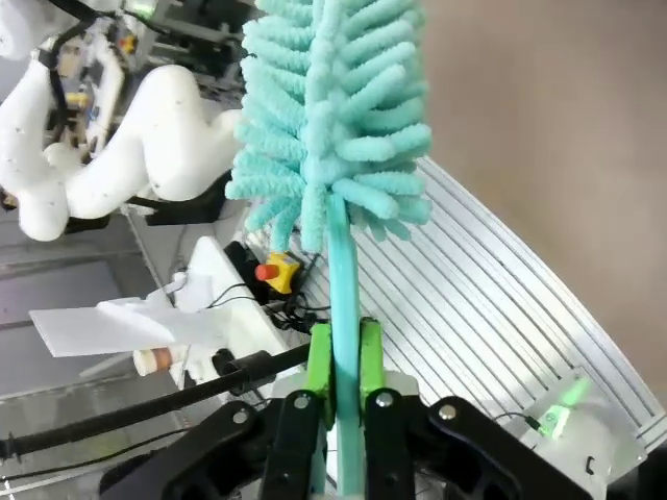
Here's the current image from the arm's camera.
- Which has more distance from the camera: the spot at pixel column 208, row 240 or the spot at pixel column 43, row 400?
- I'd go with the spot at pixel column 43, row 400.
- Which has more distance from the camera: the spot at pixel column 214, row 431 or the spot at pixel column 583, row 126?
- I'd go with the spot at pixel column 583, row 126.
- Which has more distance from the camera: the spot at pixel column 216, row 164 or the spot at pixel column 635, row 95?
- I'd go with the spot at pixel column 216, row 164.
